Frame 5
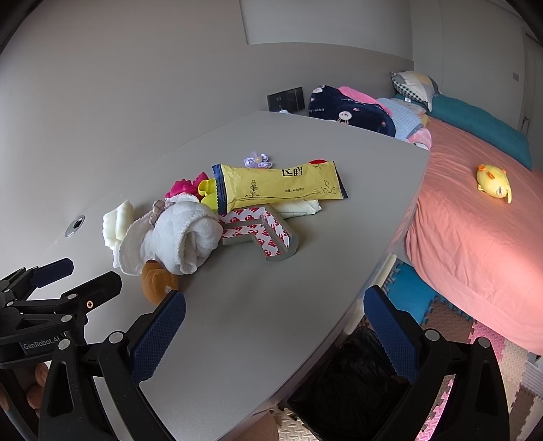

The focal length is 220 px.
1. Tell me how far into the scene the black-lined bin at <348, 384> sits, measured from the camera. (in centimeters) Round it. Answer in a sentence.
It's about 59 centimeters away.
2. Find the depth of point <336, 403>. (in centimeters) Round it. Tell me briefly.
Somewhere near 54 centimeters.
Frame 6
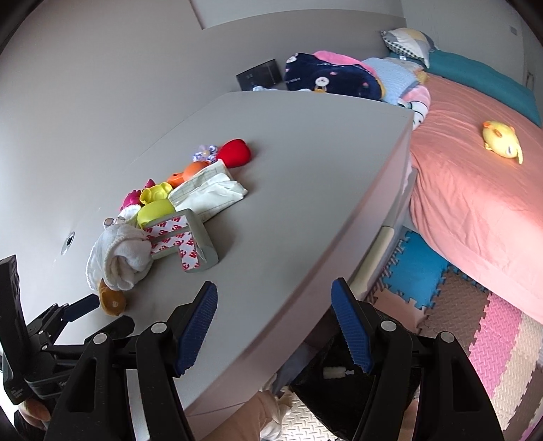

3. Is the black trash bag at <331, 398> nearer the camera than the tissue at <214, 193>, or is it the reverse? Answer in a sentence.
The tissue is closer to the camera.
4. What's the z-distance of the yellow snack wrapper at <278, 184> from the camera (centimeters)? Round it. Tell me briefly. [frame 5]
Looks like 20 centimeters.
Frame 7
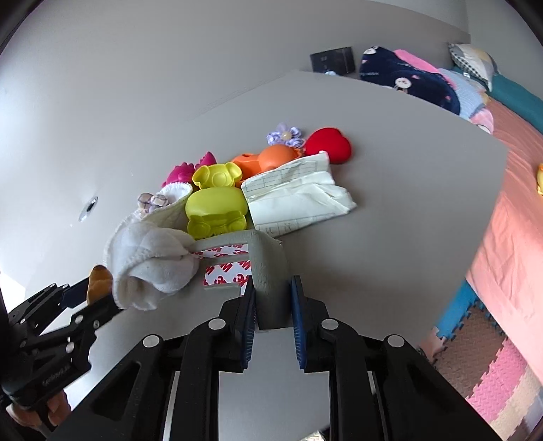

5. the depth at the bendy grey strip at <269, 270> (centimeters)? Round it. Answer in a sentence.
The bendy grey strip at <269, 270> sits about 11 centimeters away.
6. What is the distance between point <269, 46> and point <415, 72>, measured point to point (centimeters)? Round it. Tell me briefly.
Roughly 37 centimeters in a straight line.
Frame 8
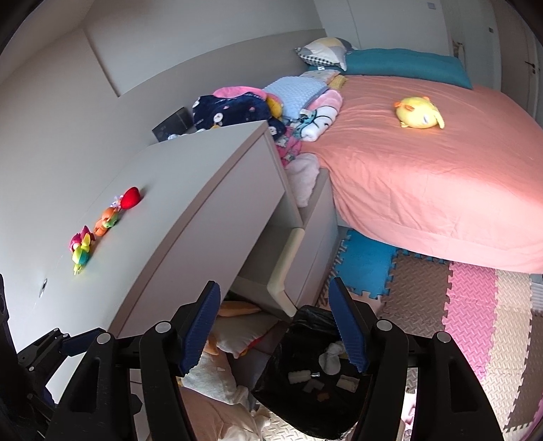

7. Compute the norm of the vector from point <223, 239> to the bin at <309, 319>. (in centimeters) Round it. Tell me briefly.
About 46 centimeters, straight-line.
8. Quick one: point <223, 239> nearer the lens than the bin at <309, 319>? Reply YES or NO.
YES
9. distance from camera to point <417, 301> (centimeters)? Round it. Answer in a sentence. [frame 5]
I'd say 80 centimeters.
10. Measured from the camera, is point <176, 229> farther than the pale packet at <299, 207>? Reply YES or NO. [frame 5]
NO
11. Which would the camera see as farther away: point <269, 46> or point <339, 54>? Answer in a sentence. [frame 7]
Point <339, 54> lies farther out.
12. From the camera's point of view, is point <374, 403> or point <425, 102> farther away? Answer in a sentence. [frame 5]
That would be point <425, 102>.
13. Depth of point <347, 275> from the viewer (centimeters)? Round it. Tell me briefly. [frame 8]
Approximately 90 centimeters.
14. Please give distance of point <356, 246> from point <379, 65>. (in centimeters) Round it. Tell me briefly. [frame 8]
About 142 centimeters, straight-line.
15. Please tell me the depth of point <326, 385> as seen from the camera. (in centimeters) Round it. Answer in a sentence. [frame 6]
The camera is 59 centimeters from point <326, 385>.
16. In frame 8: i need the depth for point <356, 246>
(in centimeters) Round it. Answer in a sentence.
I'd estimate 98 centimeters.
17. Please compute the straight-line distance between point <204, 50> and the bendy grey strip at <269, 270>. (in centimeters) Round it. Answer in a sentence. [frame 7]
That's roughly 45 centimeters.
